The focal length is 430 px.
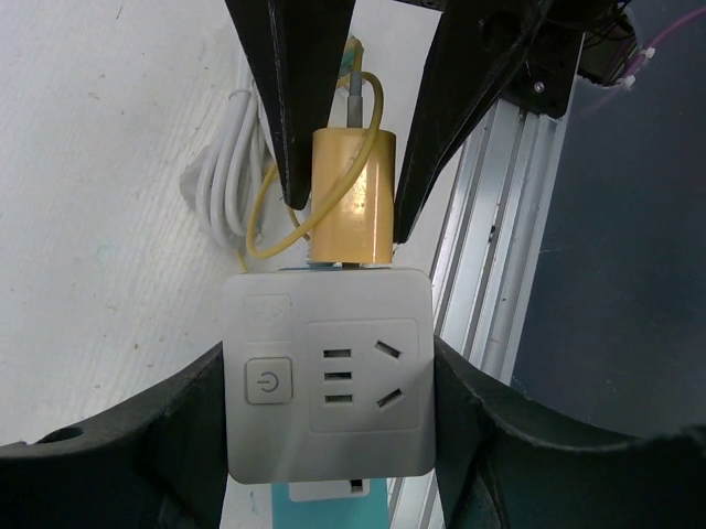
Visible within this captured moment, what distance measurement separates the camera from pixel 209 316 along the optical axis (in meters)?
0.295

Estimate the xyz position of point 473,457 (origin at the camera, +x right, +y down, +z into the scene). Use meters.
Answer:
(0.024, 0.041, 0.092)

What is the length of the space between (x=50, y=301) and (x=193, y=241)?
0.310ft

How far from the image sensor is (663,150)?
0.420 meters

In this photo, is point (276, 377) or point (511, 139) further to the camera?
point (511, 139)

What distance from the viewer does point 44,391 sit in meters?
0.265

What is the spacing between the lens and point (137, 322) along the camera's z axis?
0.927ft

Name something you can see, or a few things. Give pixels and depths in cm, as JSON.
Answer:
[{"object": "yellow plug", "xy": [351, 198], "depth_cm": 12.7}, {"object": "white cube socket", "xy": [325, 380], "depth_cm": 11.9}]

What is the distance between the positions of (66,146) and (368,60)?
228 millimetres

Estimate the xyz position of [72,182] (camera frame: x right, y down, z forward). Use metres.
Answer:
(-0.189, -0.056, 0.279)

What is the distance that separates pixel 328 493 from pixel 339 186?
0.090 meters

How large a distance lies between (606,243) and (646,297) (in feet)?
0.222

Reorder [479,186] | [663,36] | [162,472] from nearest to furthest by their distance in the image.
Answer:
[162,472] → [479,186] → [663,36]

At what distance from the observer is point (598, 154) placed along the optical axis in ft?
1.298

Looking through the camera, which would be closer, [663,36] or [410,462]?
[410,462]

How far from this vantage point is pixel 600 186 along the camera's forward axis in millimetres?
393

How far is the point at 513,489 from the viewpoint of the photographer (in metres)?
0.071

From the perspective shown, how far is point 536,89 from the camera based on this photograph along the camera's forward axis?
0.373 metres
